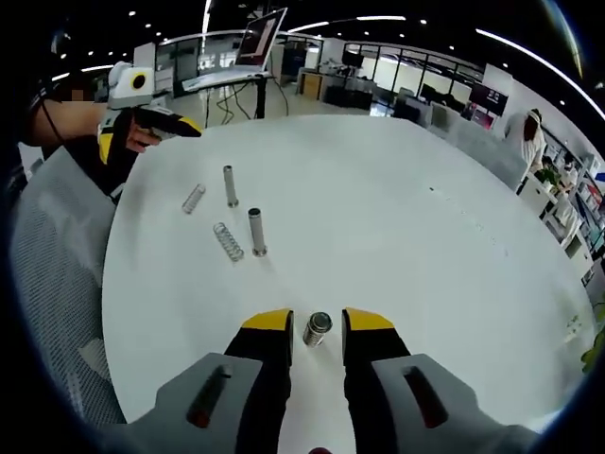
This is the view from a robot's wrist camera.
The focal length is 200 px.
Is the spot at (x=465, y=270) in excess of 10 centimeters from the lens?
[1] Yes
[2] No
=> 1
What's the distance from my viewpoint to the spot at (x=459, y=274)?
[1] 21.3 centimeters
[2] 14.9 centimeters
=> 1
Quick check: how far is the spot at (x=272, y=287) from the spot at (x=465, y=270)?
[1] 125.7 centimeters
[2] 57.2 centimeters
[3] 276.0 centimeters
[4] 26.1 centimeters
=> 4
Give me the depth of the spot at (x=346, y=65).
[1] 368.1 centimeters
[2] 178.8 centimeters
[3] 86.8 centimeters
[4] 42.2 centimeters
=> 1
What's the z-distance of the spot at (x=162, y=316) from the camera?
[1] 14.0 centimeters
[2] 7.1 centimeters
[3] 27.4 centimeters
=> 1
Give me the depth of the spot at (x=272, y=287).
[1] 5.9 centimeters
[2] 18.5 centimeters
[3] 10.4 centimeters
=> 2
